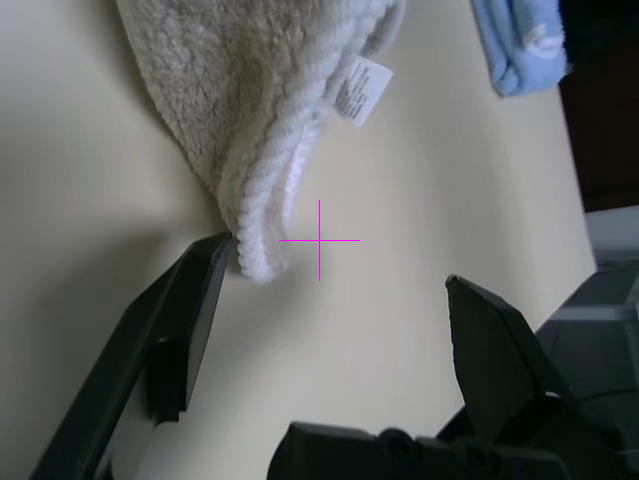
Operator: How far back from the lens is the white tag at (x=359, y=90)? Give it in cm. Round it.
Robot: 23 cm.
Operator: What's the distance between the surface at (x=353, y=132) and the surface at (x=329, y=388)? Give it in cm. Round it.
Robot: 14 cm.
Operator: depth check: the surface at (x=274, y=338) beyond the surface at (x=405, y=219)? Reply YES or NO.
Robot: NO.
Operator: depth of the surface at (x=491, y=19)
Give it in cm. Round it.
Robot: 35 cm.
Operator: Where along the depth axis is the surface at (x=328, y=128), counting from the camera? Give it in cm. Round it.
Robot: 22 cm.
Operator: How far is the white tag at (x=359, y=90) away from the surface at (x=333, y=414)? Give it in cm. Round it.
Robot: 18 cm.
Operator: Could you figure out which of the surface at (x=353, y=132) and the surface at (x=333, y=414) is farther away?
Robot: The surface at (x=353, y=132).
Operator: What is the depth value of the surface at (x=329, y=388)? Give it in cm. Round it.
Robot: 19 cm.
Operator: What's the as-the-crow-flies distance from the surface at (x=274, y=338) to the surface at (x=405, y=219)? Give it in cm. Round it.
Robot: 12 cm.
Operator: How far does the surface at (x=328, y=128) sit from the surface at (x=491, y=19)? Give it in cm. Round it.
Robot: 24 cm.
